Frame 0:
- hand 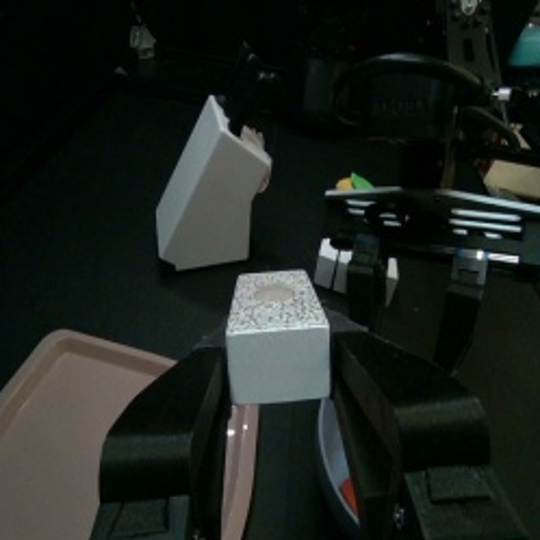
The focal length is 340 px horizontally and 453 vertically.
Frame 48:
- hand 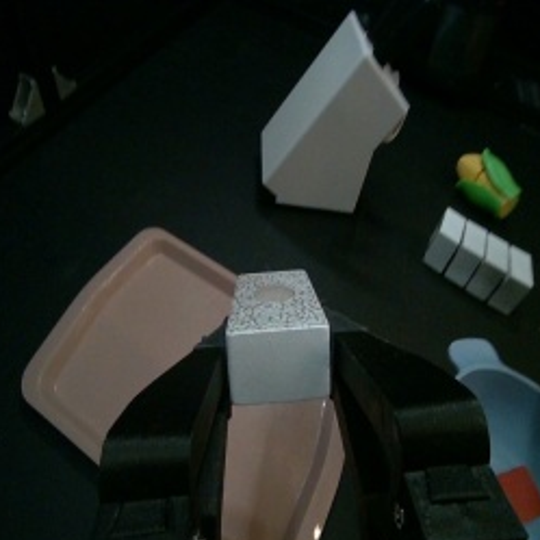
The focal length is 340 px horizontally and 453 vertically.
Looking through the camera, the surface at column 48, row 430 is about 0.231 meters away.
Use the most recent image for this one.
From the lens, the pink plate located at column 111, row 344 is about 0.267 meters away.
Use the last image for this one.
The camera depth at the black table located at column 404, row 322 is 0.320 meters.
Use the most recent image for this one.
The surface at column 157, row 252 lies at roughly 0.318 meters from the camera.
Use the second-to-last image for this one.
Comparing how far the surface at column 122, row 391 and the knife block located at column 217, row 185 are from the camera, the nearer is the surface at column 122, row 391.
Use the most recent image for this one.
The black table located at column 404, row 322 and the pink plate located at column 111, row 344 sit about 0.258 meters from each other.
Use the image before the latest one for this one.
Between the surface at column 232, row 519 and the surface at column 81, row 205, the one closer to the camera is the surface at column 232, row 519.
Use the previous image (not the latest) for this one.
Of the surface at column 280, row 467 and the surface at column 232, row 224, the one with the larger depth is the surface at column 232, row 224.
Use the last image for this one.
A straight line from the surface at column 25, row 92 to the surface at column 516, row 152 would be 0.665 meters long.
